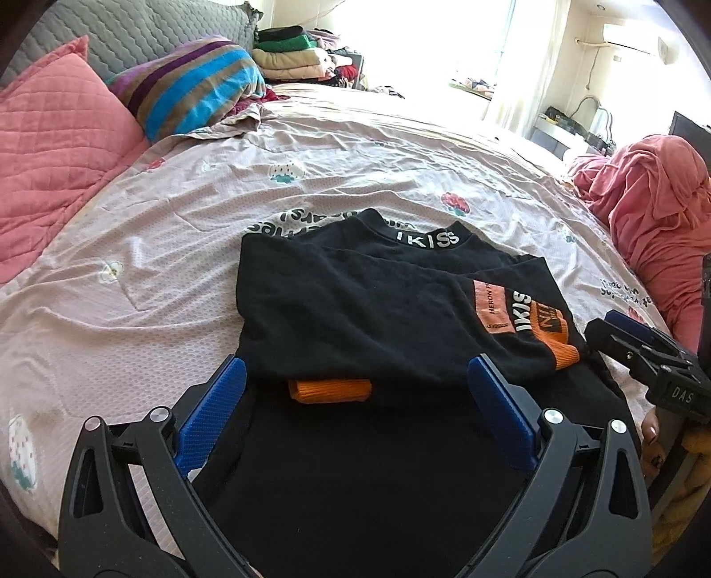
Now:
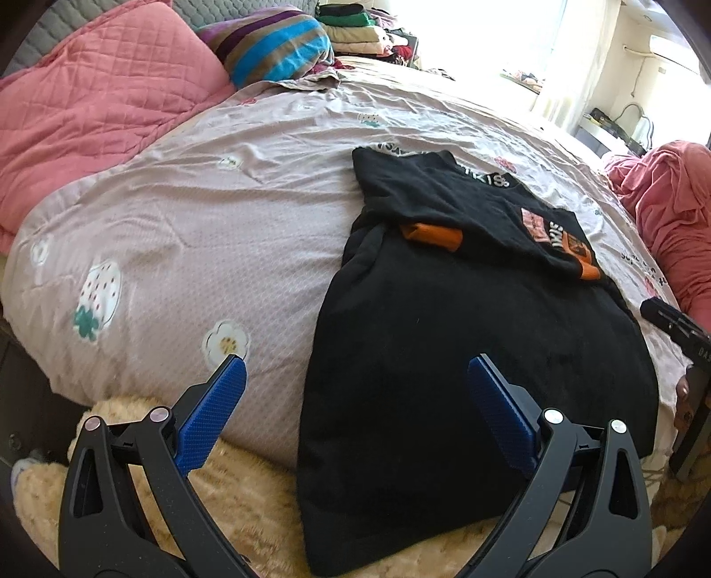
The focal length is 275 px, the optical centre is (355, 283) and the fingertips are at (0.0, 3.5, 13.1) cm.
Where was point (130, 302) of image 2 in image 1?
[43, 470]
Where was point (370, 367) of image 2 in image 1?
out of view
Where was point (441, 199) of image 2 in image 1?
[344, 319]
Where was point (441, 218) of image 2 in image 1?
[335, 366]
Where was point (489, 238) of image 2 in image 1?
[413, 377]
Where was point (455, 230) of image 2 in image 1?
[358, 381]
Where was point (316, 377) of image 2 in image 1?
out of view
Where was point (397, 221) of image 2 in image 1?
[272, 380]
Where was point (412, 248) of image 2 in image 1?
[301, 414]
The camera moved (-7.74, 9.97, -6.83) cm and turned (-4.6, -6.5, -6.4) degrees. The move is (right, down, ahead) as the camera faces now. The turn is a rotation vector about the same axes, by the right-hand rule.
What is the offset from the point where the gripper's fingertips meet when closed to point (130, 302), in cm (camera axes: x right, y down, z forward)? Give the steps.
Match in image 1: (43, 470)
Lens distortion: too large to triangulate
Estimated depth: about 16.3 cm
Right of the camera: about -17.8 cm
Down from the camera: about 1.4 cm
Offset = (right, down, depth) - fingertips = (-17.8, 1.4, 16.3) - (0.0, 3.5, 13.1) = (-17.8, -2.1, 3.2) cm
If I closed now, would that point be between the fingertips? no
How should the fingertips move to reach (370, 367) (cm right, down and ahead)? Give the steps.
Match in image 1: out of view, so can't triangulate
Estimated depth: about 15.6 cm
Right of the camera = (x - centre x) * depth / focal length = (370 - 355) * 15.6 / 275 = 0.9 cm
Down from the camera = (y - centre y) * depth / focal length = (367 - 283) * 15.6 / 275 = 4.8 cm
Offset = (right, down, depth) - fingertips = (0.9, 4.8, 15.6) - (0.0, 3.5, 13.1) = (0.9, 1.3, 2.5) cm
If I closed now, would that point be between the fingertips? no
